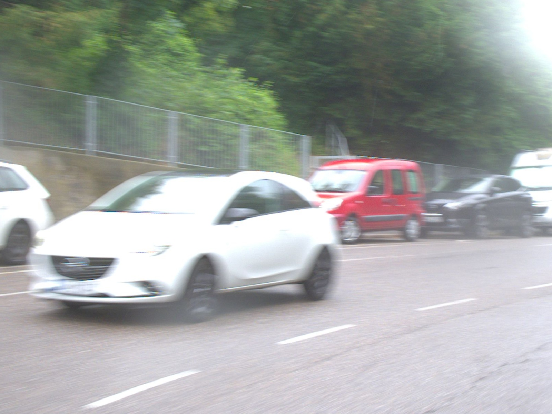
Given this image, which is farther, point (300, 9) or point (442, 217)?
point (300, 9)

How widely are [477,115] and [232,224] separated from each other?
24.5m

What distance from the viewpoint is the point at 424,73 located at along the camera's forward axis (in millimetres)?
34407

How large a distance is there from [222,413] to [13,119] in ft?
55.0

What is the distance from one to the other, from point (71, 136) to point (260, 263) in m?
12.9

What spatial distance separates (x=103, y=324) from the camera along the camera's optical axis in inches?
429

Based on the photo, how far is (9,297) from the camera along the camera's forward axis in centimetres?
1258

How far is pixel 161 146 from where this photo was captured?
1032 inches

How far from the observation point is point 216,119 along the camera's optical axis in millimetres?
27360

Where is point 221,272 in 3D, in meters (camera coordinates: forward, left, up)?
(11.59, 0.53, -0.64)

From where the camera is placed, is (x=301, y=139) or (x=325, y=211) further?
(x=301, y=139)

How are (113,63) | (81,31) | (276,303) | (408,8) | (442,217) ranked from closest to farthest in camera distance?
(276,303), (81,31), (113,63), (442,217), (408,8)

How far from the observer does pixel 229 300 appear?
457 inches

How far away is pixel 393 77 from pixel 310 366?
26268 mm

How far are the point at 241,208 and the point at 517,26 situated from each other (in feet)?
84.9

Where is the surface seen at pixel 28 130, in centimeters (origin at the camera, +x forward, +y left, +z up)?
(2347, 491, 149)

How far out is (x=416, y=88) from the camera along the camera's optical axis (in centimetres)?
3504

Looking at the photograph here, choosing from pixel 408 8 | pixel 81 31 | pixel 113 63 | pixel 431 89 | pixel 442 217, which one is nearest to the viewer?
pixel 81 31

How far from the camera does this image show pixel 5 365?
28.3ft

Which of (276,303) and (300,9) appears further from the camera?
(300,9)

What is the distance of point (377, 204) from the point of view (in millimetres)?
24270

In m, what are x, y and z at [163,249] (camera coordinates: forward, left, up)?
(11.29, 1.07, -0.40)

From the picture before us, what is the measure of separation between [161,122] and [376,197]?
5706mm
